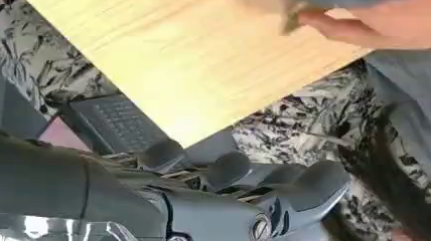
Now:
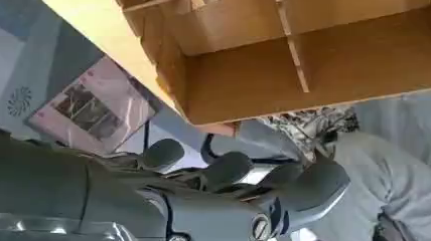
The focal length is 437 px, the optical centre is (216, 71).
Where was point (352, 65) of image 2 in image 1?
out of view
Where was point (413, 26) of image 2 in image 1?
out of view
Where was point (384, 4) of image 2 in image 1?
out of view
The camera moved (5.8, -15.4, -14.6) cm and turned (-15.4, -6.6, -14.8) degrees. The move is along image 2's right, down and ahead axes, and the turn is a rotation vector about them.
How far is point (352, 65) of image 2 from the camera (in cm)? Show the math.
Match in image 1: out of view, so can't triangulate
Depth: about 31.1 cm
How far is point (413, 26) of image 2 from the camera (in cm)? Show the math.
Match in image 1: out of view, so can't triangulate
Depth: about 30.7 cm
